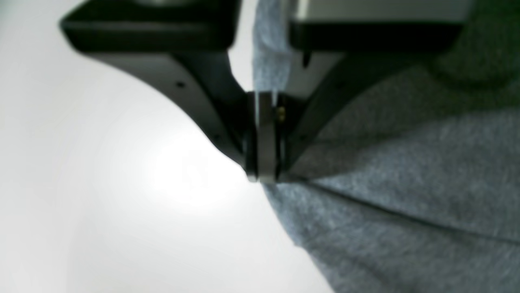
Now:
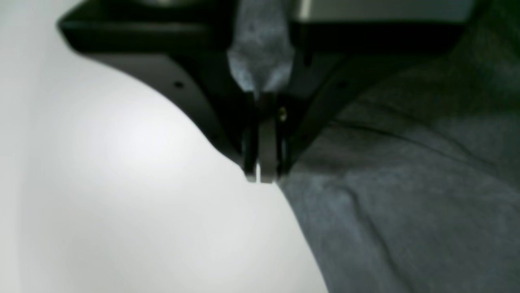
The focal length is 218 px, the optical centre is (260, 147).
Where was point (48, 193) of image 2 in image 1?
[104, 242]
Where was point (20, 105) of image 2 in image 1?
[81, 149]
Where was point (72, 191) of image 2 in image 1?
[129, 241]
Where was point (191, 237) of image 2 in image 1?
out of view
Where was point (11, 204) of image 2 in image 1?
[65, 252]
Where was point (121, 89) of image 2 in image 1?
[182, 131]
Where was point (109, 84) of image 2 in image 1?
[171, 126]
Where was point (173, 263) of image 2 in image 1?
out of view
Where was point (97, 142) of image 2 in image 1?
[157, 187]
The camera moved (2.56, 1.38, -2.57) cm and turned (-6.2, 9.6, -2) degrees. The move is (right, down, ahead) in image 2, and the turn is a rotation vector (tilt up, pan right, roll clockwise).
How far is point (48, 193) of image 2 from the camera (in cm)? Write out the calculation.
Match in image 1: (104, 242)
Lens distortion: small
With the camera's turn undone = (104, 242) rotated by (6.2, -9.6, 2) degrees = (46, 220)
Shift in y = 220 − 193 = 27 px
Pixels from centre = 220 − 147 = 73 px
Depth = (focal length × move down − pixels from centre × move ahead) ÷ shift = (218 × 1.38 − 73 × (-2.57)) ÷ 27 = (300.84 − (-187.61)) ÷ 27 = 488.45 ÷ 27 = 18.1 cm
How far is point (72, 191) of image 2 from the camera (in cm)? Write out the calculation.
Match in image 1: (129, 241)
Lens distortion: small
With the camera's turn undone = (129, 241) rotated by (6.2, -9.6, 2) degrees = (77, 218)
Shift in y = 218 − 191 = 27 px
Pixels from centre = 218 − 147 = 71 px
Depth = (focal length × move down − pixels from centre × move ahead) ÷ shift = (218 × 1.38 − 71 × (-2.57)) ÷ 27 = (300.84 − (-182.47)) ÷ 27 = 483.31 ÷ 27 = 17.9 cm
